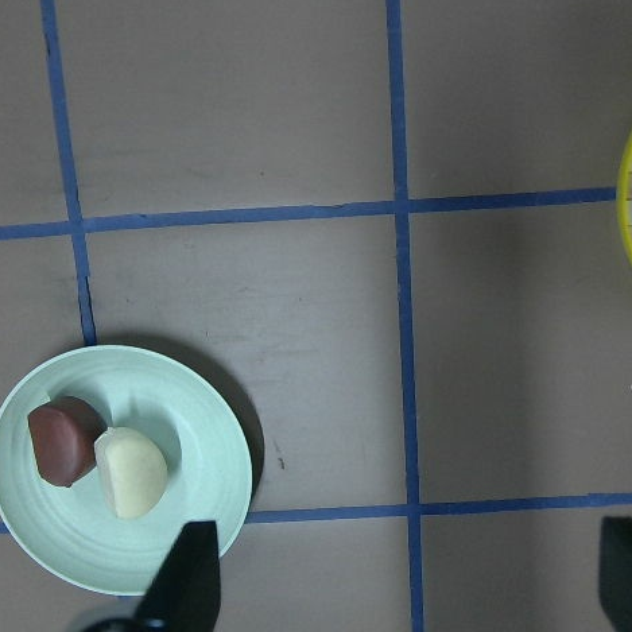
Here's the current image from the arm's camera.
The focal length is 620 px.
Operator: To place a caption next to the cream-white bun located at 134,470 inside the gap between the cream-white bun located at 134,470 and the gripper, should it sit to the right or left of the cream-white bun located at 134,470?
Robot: right
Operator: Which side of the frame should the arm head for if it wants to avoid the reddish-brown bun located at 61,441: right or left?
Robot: right
